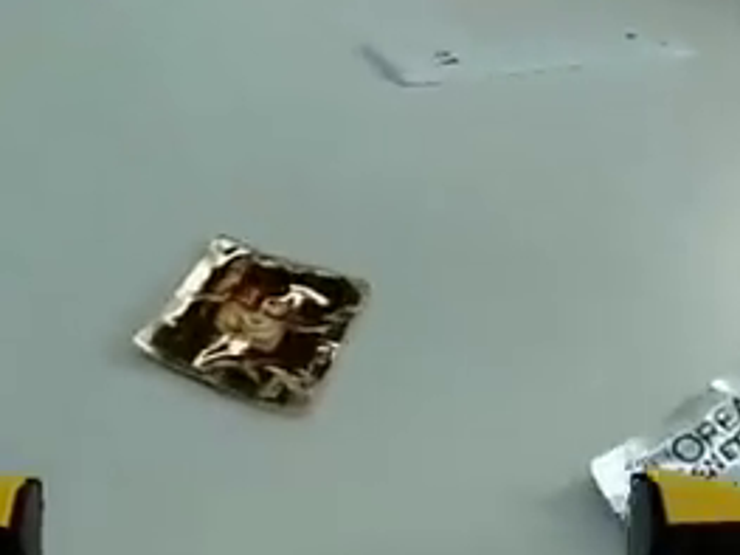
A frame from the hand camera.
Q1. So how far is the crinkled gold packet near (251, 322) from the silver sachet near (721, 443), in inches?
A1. ~6.8 in

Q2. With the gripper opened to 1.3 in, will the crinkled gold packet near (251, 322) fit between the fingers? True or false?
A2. false

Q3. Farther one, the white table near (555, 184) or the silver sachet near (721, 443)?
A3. the white table

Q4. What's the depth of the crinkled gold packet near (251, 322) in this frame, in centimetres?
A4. ~20.2 cm

